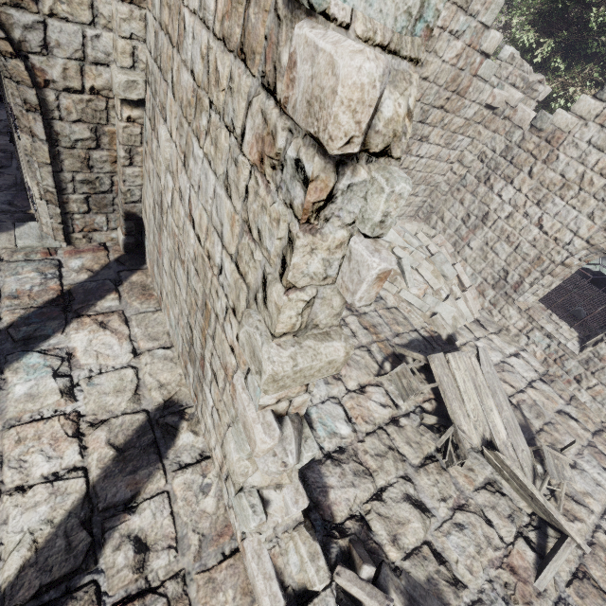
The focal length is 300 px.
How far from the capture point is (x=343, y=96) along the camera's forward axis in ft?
3.95

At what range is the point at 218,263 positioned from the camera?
284 cm

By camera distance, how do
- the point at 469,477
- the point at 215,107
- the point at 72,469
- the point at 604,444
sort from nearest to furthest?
the point at 215,107, the point at 72,469, the point at 469,477, the point at 604,444

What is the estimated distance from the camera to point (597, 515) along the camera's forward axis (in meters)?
5.96

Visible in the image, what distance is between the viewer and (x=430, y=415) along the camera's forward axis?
242 inches

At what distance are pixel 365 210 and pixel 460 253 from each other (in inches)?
401

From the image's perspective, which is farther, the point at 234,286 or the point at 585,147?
the point at 585,147

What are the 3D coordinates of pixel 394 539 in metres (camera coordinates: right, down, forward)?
(1.35, 3.49, 4.48)

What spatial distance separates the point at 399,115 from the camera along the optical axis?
5.30 ft

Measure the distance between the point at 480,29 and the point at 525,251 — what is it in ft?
18.8

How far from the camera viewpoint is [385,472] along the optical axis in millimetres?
5137

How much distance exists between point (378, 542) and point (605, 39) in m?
14.0

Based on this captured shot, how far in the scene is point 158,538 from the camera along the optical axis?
3.63 metres

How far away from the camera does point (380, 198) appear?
5.62ft

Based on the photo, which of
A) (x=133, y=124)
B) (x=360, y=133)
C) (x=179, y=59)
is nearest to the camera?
(x=360, y=133)

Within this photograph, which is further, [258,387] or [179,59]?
[179,59]

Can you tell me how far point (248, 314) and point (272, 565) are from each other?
299cm

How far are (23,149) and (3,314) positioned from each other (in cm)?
275

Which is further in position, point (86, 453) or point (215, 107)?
point (86, 453)

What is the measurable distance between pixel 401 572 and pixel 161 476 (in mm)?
3564

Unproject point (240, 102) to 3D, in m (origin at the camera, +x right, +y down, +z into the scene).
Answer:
(-0.42, -1.35, 2.05)

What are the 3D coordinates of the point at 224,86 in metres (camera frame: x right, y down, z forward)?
(-0.58, -1.60, 2.24)

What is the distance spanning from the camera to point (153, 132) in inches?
172
